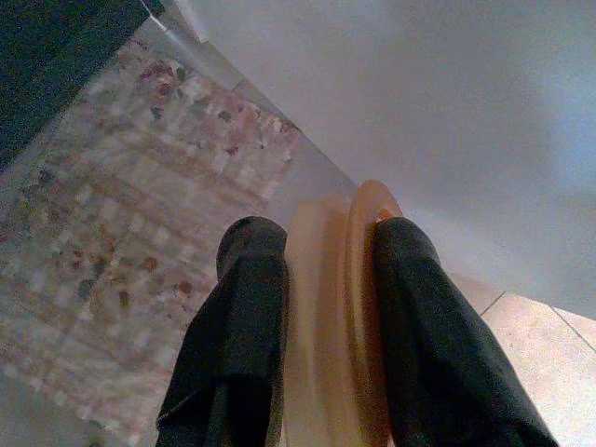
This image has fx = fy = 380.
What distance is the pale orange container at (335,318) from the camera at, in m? 0.069 m
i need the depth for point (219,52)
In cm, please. 67.3 cm
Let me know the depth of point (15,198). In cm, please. 68.4 cm
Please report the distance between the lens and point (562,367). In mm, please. 655 mm
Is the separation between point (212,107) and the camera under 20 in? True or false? false
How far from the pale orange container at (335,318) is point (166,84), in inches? 27.9 in
